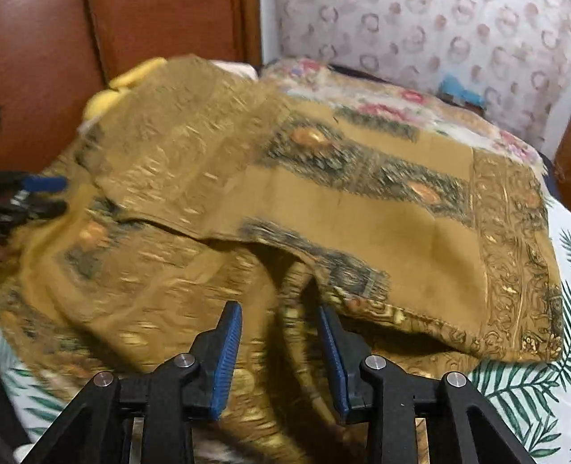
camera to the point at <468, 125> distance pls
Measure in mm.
~948 mm
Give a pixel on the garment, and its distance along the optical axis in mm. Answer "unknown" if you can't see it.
<376, 218>, 190 mm
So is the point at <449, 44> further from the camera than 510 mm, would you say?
yes
